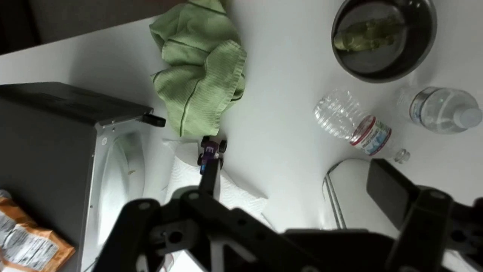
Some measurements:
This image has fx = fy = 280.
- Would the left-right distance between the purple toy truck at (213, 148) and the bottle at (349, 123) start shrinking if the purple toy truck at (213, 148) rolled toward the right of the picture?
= yes
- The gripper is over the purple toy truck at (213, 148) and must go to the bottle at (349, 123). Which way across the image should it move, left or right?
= right
